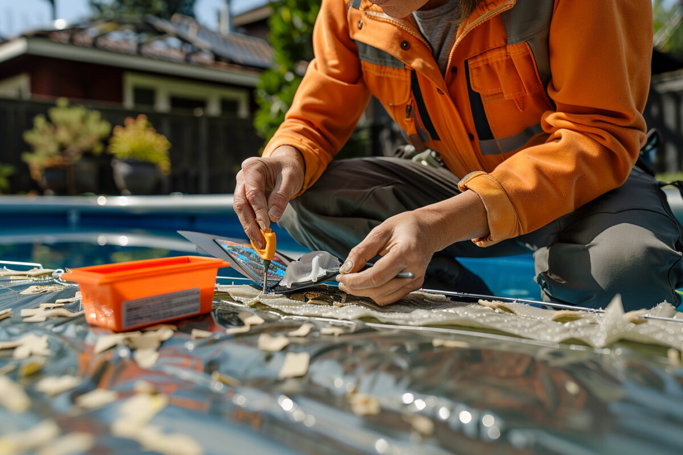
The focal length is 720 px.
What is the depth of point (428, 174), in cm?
142.5
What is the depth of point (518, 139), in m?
1.24
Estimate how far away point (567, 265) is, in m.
1.16
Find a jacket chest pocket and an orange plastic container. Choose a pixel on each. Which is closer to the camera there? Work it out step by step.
Jacket chest pocket: pixel (506, 89), depth ≈ 118.7 cm
Orange plastic container: pixel (146, 290), depth ≈ 86.8 cm
Depths: 86.8 < 118.7
Answer: orange plastic container
